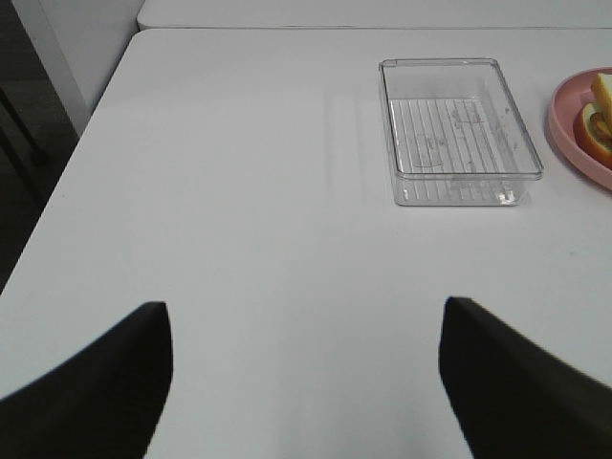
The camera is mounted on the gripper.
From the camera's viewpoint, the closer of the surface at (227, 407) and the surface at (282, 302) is the surface at (227, 407).
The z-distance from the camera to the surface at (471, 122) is 0.549 meters.
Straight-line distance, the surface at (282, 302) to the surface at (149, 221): 0.159 meters.
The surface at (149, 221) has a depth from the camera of 0.458 meters.
